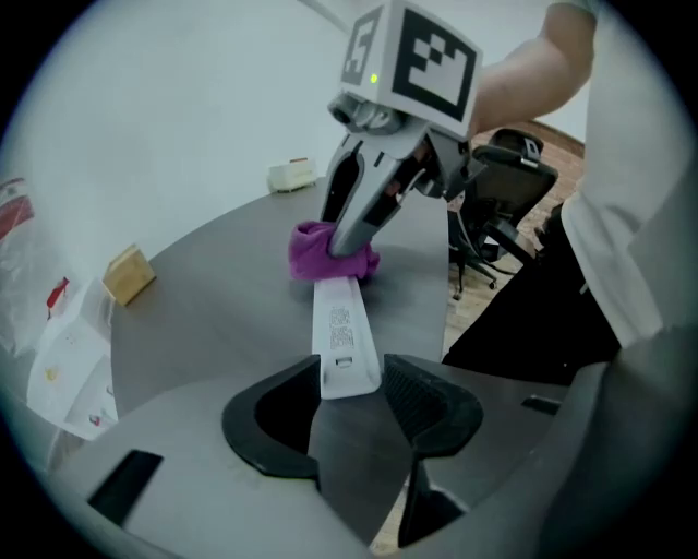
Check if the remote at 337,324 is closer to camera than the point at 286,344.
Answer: Yes.
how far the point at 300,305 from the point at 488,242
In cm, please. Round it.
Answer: 121 cm.
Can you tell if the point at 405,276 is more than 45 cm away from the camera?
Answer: No.
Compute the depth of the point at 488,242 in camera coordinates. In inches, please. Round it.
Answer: 35 in.
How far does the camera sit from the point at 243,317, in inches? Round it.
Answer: 7 in.
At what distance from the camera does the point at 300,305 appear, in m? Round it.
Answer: 0.18 m.
